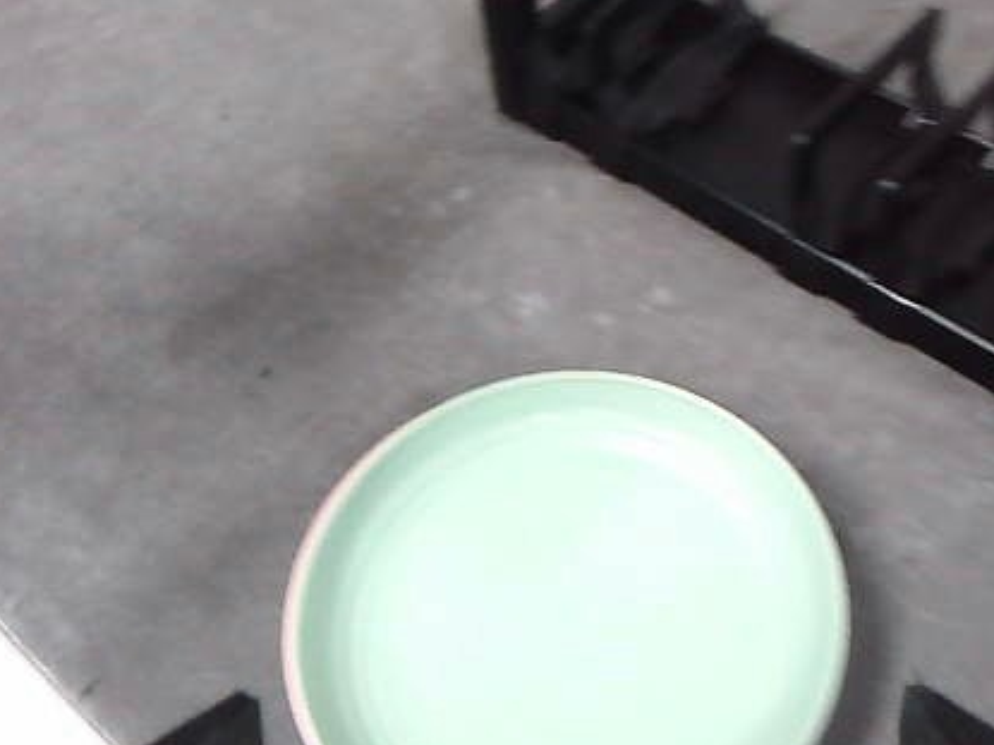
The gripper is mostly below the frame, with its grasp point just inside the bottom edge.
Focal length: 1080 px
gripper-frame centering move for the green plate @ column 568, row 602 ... Left: 0.5 centimetres, down: 13.2 centimetres.
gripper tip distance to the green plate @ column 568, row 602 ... 30.4 centimetres.
